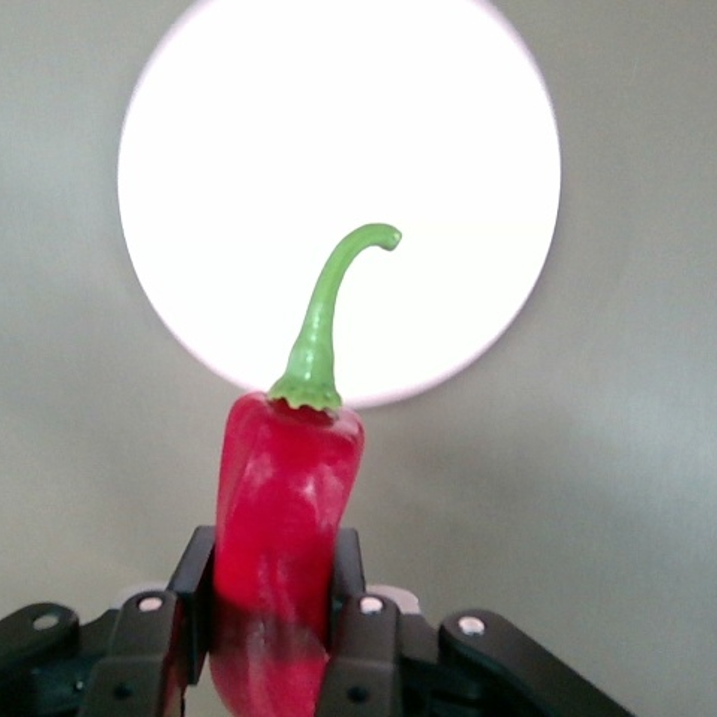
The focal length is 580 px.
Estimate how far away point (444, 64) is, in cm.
26.8
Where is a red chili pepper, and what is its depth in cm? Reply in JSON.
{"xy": [295, 441], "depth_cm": 13.6}
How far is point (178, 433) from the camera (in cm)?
29.6
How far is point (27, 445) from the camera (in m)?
0.30
